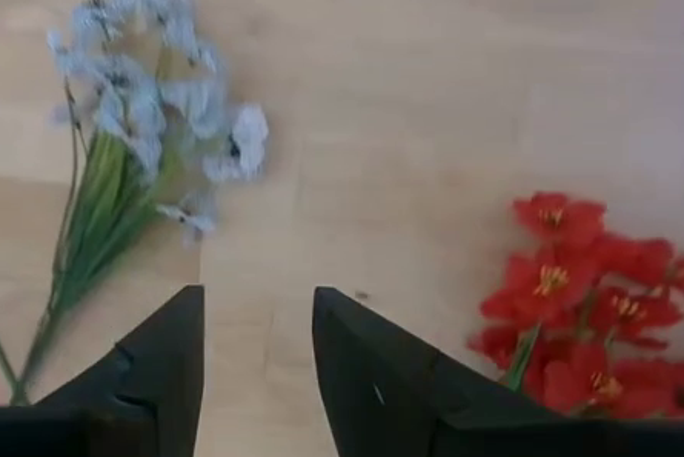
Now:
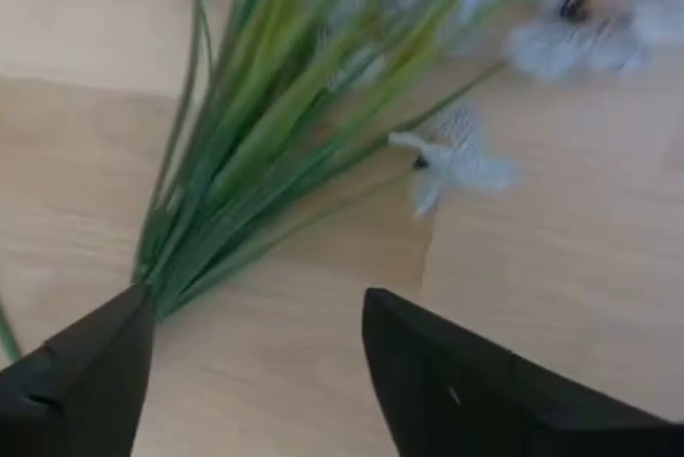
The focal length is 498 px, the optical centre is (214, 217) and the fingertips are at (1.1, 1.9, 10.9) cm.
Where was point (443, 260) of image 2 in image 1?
[202, 268]
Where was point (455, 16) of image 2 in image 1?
[179, 153]
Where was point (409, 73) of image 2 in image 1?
[166, 178]
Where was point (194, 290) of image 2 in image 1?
[86, 288]
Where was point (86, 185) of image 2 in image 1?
[27, 231]
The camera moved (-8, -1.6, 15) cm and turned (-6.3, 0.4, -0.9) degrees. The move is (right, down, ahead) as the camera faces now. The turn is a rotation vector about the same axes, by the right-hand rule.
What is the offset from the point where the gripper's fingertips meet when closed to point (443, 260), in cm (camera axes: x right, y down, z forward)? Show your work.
In image 1: (202, 268)
Lens distortion: small
With the camera's turn undone = (202, 268) rotated by (6.3, -0.4, 0.9) degrees = (198, 213)
Disparity in x = 198 − 443 = -245 px
Pixels from centre = 198 − 214 = -16 px
Depth = (focal length × move right − pixels from centre × move ahead) ÷ disparity = (498 × (-8) − (-16) × 15) ÷ (-245) = (-3984 − (-240)) ÷ (-245) = -3744 ÷ (-245) = 15.3 cm
Right of the camera = (x − centre x) × depth ÷ focal length = (443 − 214) × 15.3 ÷ 498 = 7.0 cm
Down from the camera = (y − centre y) × depth ÷ focal length = (260 − 217) × 15.3 ÷ 498 = 1.3 cm
From the fingertips = (right, down, depth) − fingertips = (7.0, 1.3, 15.3) − (1.1, 1.9, 10.9) = (5.9, -0.6, 4.4) cm
Between the fingers? no
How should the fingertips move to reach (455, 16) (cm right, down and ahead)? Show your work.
In image 1: (179, 153)
Lens distortion: small
With the camera's turn undone = (179, 153) rotated by (6.3, -0.4, 0.9) degrees = (176, 96)
Disparity in x = 176 − 455 = -279 px
Pixels from centre = 176 − 214 = -38 px
Depth = (focal length × move right − pixels from centre × move ahead) ÷ disparity = (498 × (-8) − (-38) × 15) ÷ (-279) = (-3984 − (-570)) ÷ (-279) = -3414 ÷ (-279) = 12.2 cm
Right of the camera = (x − centre x) × depth ÷ focal length = (455 − 214) × 12.2 ÷ 498 = 5.9 cm
Down from the camera = (y − centre y) × depth ÷ focal length = (16 − 217) × 12.2 ÷ 498 = -4.9 cm
From the fingertips = (right, down, depth) − fingertips = (5.9, -4.9, 12.2) − (1.1, 1.9, 10.9) = (4.8, -6.8, 1.3) cm
Between the fingers? no
